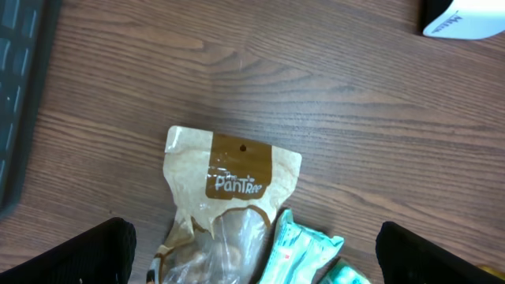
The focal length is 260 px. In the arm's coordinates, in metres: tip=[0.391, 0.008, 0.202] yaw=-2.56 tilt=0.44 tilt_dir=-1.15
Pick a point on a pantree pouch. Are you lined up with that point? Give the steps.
Pantree pouch: pixel (230, 173)
Spot straight below the gripper: (240, 173)
Offset right in the picture ≈ -0.009 m
Offset up in the picture ≈ 0.000 m
Picture right, in the arm's axes = (cos(yaw), sin(yaw)) = (cos(-2.56), sin(-2.56)) = (-0.836, -0.549)
Picture up, in the arm's axes = (-sin(yaw), cos(yaw)) = (0.549, -0.836)
Move = offset right × picture right + offset up × picture up = -0.009 × (-0.836, -0.549) + 0.000 × (0.549, -0.836) = (0.008, 0.005) m
Target = tip + move = (0.391, 0.008) + (0.008, 0.005) = (0.399, 0.013) m
Length of the move = √(0.008² + 0.005²) = 0.009 m
Lined up (within 0.02 m)? 0.009 < 0.02, so yes
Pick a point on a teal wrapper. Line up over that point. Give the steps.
Teal wrapper: pixel (304, 248)
Spot straight below the gripper: (240, 173)
Offset right in the picture ≈ 0.071 m
Offset up in the picture ≈ -0.084 m
Picture right, in the arm's axes = (cos(yaw), sin(yaw)) = (cos(-2.56), sin(-2.56)) = (-0.836, -0.549)
Picture up, in the arm's axes = (-sin(yaw), cos(yaw)) = (0.549, -0.836)
Move = offset right × picture right + offset up × picture up = 0.071 × (-0.836, -0.549) + (-0.084) × (0.549, -0.836) = (-0.105, 0.031) m
Target = tip + move = (0.391, 0.008) + (-0.105, 0.031) = (0.286, 0.039) m
Length of the move = √((-0.105)² + 0.031²) = 0.109 m
Lined up before moving (within 0.02 m)? 0.109 ≥ 0.02, so no
